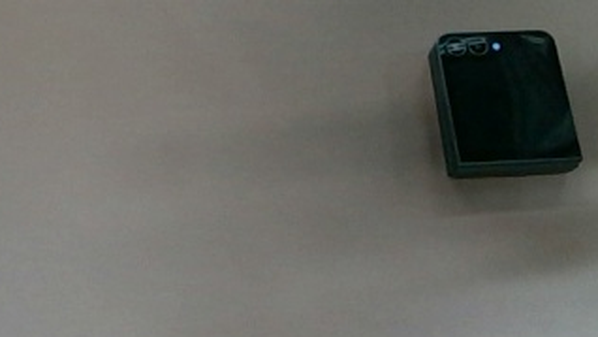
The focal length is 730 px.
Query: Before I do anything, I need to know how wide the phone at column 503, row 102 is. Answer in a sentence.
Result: I'd estimate 0.073 m.
